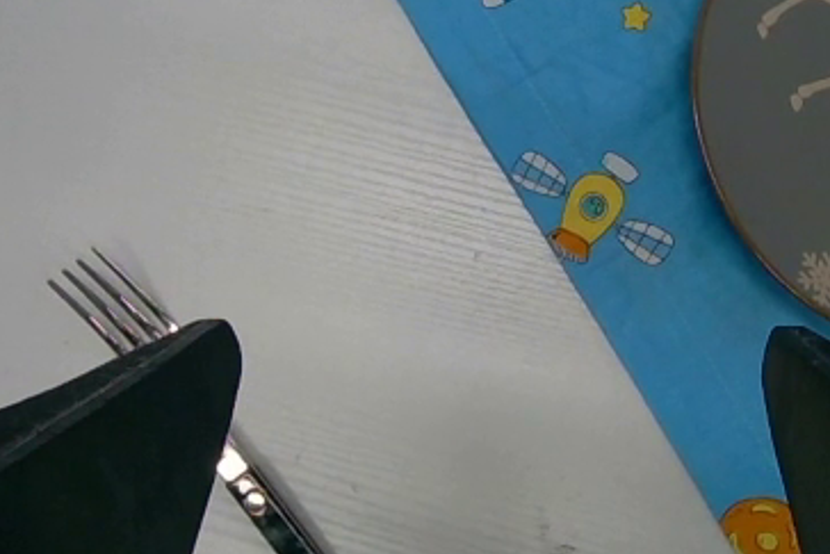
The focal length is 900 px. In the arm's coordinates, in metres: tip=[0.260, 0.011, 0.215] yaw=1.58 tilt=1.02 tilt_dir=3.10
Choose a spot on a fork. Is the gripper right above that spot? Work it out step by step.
Fork: pixel (119, 311)
Spot straight below the gripper: (477, 353)
Offset right in the picture ≈ -0.139 m
Offset up in the picture ≈ 0.014 m
Picture right, in the arm's axes = (cos(yaw), sin(yaw)) = (cos(1.58), sin(1.58)) = (-0.009, 1.000)
Picture up, in the arm's axes = (-sin(yaw), cos(yaw)) = (-1.000, -0.009)
Move = offset right × picture right + offset up × picture up = -0.139 × (-0.009, 1.000) + 0.014 × (-1.000, -0.009) = (-0.013, -0.139) m
New position = tip + move = (0.260, 0.011) + (-0.013, -0.139) = (0.247, -0.128) m
Length of the move = √((-0.013)² + (-0.139)²) = 0.140 m
Lined up (within 0.02 m)? 0.140 ≥ 0.02, so no
